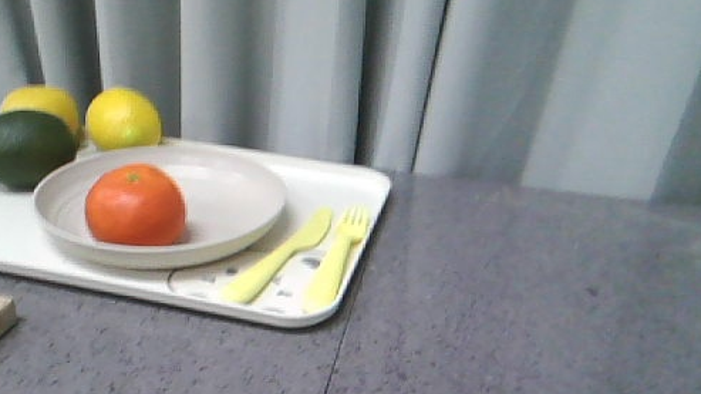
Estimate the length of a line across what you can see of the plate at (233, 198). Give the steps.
Real span ≈ 19.4 cm
Edge pixels: (34, 206), (283, 206)
Apparent span = 283 − 34 = 249 px
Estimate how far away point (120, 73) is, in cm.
73.9
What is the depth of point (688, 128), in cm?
64.5
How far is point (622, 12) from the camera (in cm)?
61.7
